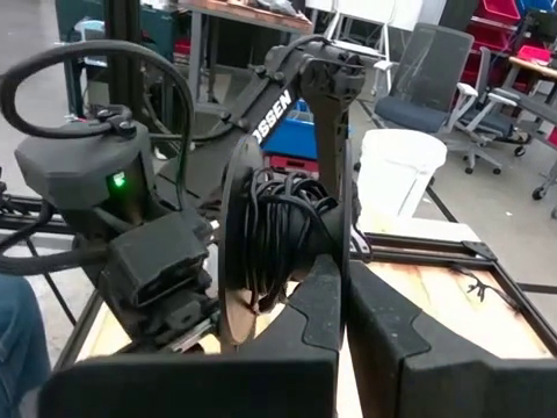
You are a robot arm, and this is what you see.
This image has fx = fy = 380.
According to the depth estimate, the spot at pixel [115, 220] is 0.25 m from the camera.
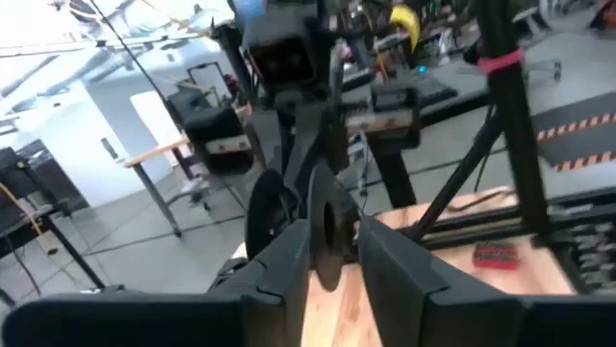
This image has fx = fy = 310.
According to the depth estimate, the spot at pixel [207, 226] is 3.33 m from the camera.
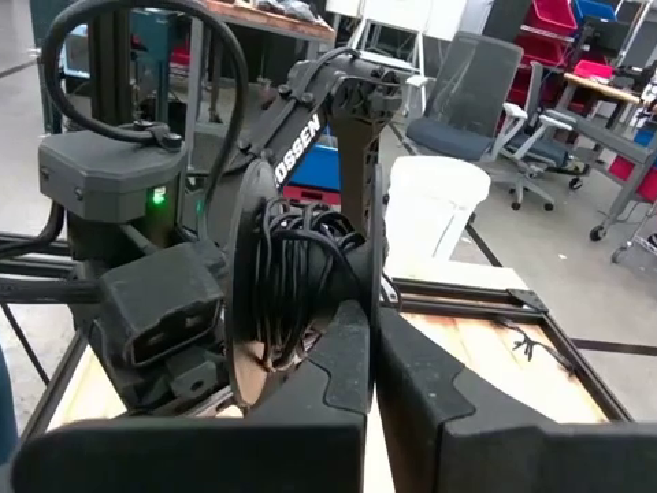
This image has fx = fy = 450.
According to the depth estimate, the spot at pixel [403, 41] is 4.87 m from the camera.
